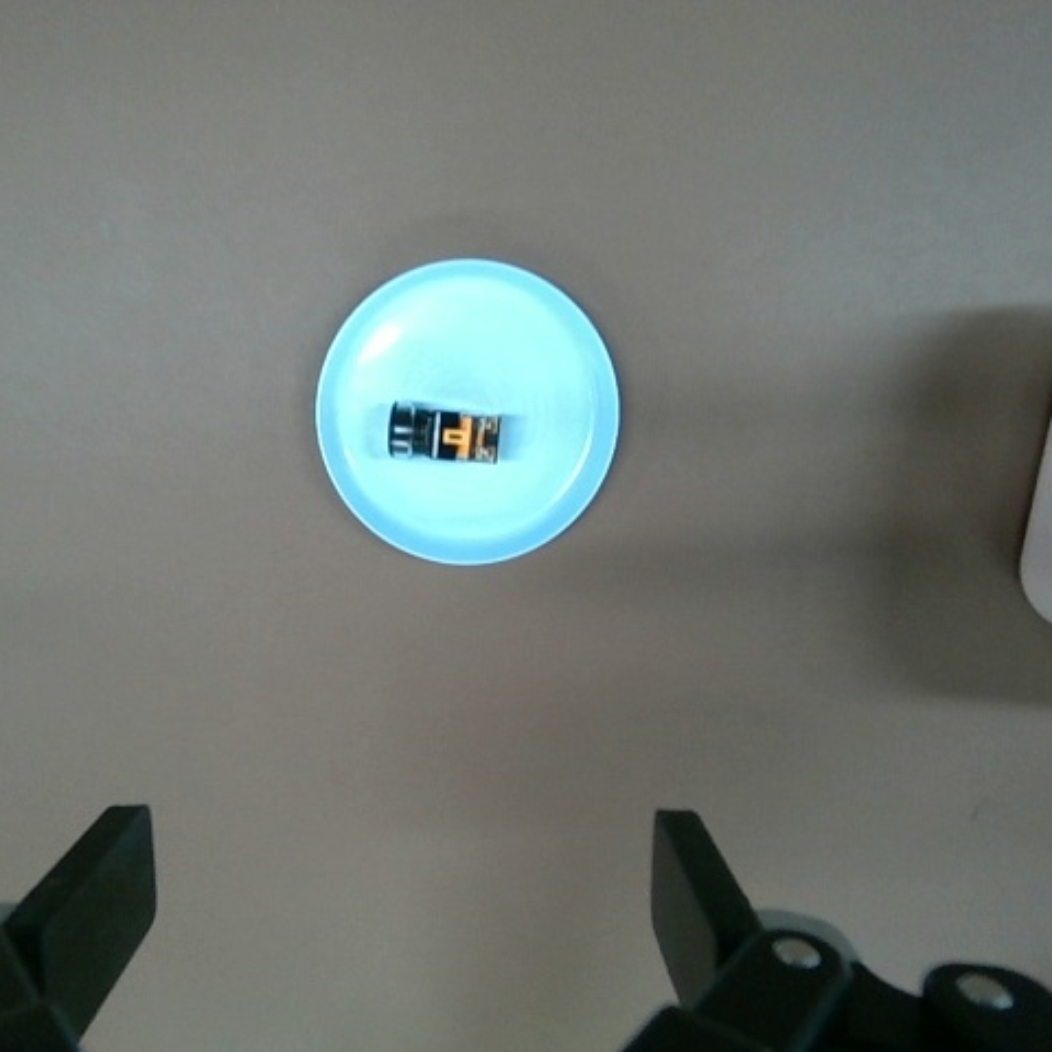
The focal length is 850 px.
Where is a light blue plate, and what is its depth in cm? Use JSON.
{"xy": [461, 334], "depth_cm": 52.1}
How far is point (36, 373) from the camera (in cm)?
53.9
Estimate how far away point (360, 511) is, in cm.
53.5
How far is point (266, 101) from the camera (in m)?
0.502
